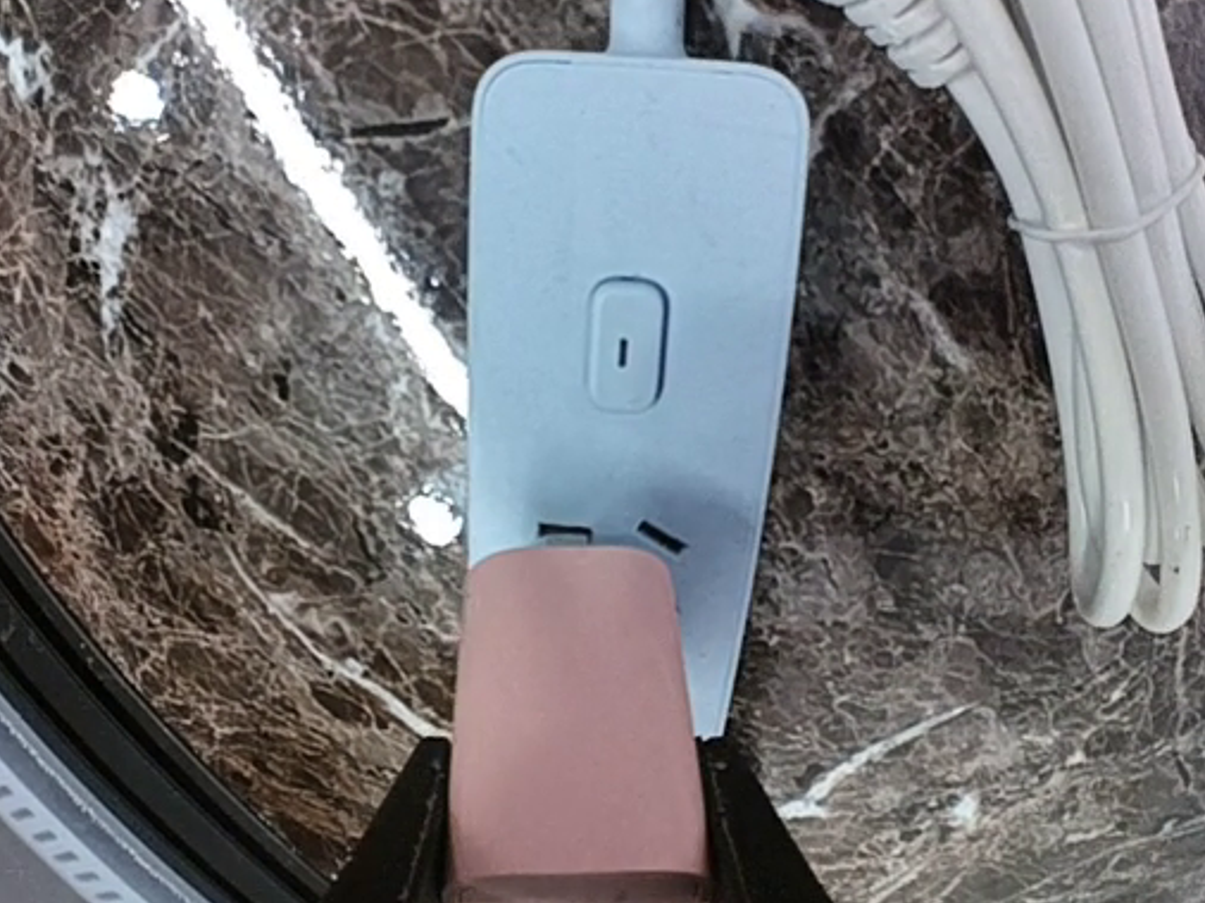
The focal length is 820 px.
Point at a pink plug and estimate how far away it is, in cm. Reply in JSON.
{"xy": [567, 708], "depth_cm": 8.3}
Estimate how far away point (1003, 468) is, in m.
0.138
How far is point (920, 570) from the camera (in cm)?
14.6
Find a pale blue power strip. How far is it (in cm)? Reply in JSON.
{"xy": [637, 241], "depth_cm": 10.3}
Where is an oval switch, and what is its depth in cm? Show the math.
Location: (625, 344)
Opposite edges: (622, 411), (630, 280)
Apparent span = sqrt((630 - 622)^2 + (411 - 280)^2) = 131 px
Physical span ≈ 1.8 cm
Depth = focal length * physical span / apparent span = 820 * 1.8 / 131 = 11.3 cm
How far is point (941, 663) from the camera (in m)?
0.153
